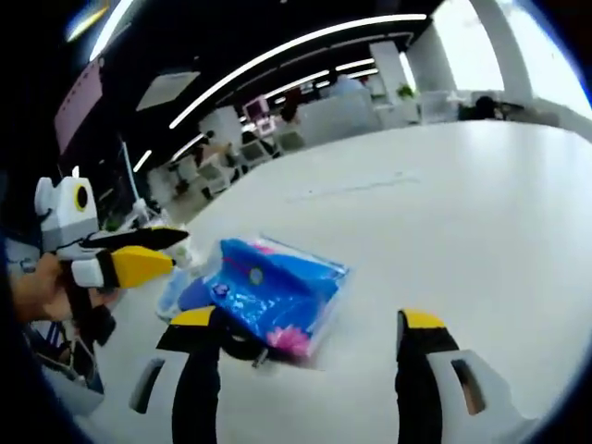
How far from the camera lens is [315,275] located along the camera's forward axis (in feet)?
0.540

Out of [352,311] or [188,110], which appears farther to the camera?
[188,110]

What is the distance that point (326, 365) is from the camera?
0.421 feet

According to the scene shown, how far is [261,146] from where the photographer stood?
2587 millimetres

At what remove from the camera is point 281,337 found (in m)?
0.138

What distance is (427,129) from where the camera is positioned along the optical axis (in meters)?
0.597

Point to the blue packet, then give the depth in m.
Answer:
(268,291), 0.171 m

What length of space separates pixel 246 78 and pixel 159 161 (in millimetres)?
3310

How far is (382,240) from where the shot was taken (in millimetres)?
229

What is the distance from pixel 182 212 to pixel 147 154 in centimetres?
222.8

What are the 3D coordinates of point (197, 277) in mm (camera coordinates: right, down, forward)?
(-182, 87, 289)

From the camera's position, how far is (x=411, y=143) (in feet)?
1.654

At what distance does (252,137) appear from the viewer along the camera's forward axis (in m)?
2.636

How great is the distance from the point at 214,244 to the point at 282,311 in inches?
11.75

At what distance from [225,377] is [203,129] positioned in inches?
233.12

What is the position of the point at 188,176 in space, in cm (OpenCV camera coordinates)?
(-318.3, -134.9, 455.9)

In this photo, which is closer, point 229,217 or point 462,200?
point 462,200

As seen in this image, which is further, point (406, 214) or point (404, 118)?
point (404, 118)
